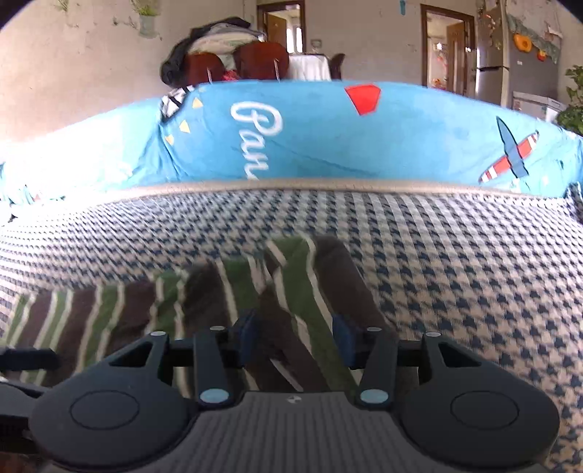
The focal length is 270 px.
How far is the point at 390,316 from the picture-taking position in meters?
0.208

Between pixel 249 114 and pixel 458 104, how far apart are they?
0.360 meters

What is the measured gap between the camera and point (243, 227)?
316 millimetres

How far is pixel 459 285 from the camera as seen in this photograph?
22.7 centimetres

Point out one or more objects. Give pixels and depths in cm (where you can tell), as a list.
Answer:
- houndstooth cover (456,254): 26.0 cm
- bright blue sheet (309,138): 39.7 cm
- steel refrigerator (510,61)
- leafy plant (573,108)

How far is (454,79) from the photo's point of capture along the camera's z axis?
3058mm

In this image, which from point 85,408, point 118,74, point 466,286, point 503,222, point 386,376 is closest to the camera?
point 85,408

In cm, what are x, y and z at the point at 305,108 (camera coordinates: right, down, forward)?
(1.8, -22.7, 38.3)

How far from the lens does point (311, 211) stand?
1.111ft

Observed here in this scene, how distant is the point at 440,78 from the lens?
3153 millimetres

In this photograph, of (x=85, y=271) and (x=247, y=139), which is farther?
(x=247, y=139)

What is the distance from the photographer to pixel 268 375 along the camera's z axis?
16.1cm

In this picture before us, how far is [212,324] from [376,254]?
6.78 inches

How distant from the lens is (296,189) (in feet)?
1.302

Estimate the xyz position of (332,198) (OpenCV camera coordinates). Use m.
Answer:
(0.054, -0.075, 0.367)

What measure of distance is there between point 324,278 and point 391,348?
122 millimetres

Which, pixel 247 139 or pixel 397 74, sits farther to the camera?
pixel 397 74

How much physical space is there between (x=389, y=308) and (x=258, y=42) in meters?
1.707
